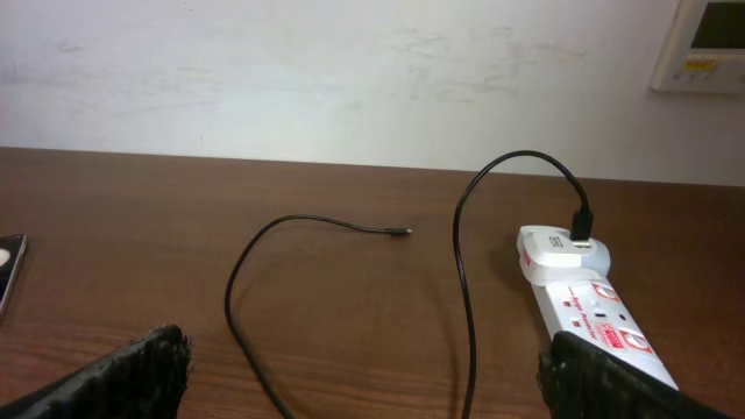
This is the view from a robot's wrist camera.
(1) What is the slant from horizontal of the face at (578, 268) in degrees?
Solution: 73°
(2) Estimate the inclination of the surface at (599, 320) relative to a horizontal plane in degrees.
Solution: 2°
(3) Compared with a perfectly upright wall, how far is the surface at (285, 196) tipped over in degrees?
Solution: 90°
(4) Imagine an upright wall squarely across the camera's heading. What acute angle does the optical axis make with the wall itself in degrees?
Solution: 60°
